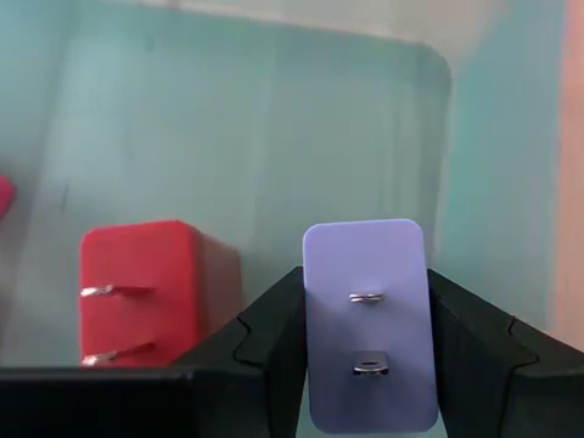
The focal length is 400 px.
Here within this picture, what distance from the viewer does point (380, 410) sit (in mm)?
82

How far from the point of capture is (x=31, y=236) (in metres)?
0.16

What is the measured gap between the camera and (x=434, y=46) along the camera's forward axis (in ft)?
0.52

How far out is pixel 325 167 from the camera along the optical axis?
155 millimetres

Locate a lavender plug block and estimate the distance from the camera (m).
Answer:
[366, 319], 0.086 m

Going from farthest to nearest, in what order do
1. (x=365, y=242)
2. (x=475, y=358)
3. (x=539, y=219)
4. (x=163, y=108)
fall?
1. (x=163, y=108)
2. (x=539, y=219)
3. (x=365, y=242)
4. (x=475, y=358)

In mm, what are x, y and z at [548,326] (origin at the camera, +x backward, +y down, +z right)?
(-135, 40, 94)

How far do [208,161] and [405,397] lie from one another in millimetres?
115

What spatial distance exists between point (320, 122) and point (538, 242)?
0.317ft

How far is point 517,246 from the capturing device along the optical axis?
0.14 m

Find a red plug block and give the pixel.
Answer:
(142,292)

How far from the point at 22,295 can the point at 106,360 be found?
0.301 feet

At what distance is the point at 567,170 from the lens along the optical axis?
5.66 inches

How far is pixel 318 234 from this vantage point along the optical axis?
0.297 feet

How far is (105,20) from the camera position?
0.581 feet

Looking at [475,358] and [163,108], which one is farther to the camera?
[163,108]

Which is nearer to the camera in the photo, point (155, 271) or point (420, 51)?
point (155, 271)

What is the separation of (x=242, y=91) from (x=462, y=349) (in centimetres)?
13.1

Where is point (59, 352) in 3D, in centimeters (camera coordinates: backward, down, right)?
(-15.4, 5.0, -8.6)
